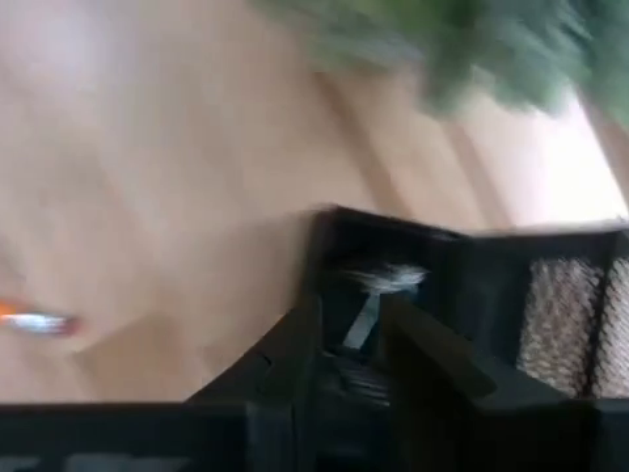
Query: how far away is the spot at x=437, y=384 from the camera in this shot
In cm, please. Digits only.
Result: 6.8
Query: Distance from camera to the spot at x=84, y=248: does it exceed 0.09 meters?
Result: Yes
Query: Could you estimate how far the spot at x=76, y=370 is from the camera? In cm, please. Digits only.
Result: 15.4
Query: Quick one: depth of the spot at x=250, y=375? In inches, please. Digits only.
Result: 2.5
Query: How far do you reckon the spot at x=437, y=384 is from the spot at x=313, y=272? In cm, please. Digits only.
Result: 9.8
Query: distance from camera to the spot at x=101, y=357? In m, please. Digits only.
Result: 0.155
